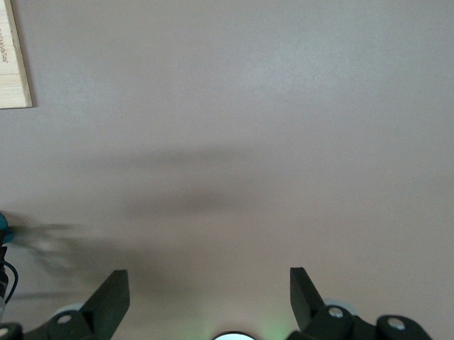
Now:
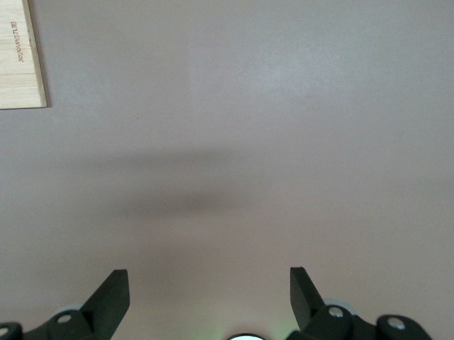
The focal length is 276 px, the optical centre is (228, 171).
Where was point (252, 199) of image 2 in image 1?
[237, 197]
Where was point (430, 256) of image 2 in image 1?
[419, 254]
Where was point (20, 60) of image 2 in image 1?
[5, 61]
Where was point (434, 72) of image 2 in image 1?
[419, 67]
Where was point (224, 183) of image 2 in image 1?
[209, 182]
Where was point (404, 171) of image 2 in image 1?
[390, 168]
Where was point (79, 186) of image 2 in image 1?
[66, 185]
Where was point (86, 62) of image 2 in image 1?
[69, 62]
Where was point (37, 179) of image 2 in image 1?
[25, 179]
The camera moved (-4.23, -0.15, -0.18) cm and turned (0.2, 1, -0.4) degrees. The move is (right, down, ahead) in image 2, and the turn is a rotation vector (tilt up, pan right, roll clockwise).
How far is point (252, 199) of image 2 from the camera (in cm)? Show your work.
In image 1: (237, 197)
Lens distortion: small
Without the rotation = (237, 197) rotated by (-0.2, -1, 0.4) degrees = (232, 198)
Disparity in x = 232 - 252 = -20 px
Pixels from centre = 232 - 228 = 4 px
Depth = (focal length × move right - pixels from centre × move ahead) / disparity = (276 × (-4.23) - 4 × (-0.18)) / (-20) = (-1167.48 - (-0.72)) / (-20) = -1166.76 / (-20) = 58.3 cm
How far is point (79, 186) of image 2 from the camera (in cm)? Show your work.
In image 1: (66, 185)
Lens distortion: small
Without the rotation = (66, 185) rotated by (-0.2, -1, 0.4) degrees = (59, 185)
Disparity in x = 59 - 79 = -20 px
Pixels from centre = 59 - 228 = -169 px
Depth = (focal length × move right - pixels from centre × move ahead) / disparity = (276 × (-4.23) - (-169) × (-0.18)) / (-20) = (-1167.48 - 30.42) / (-20) = -1197.9 / (-20) = 59.9 cm
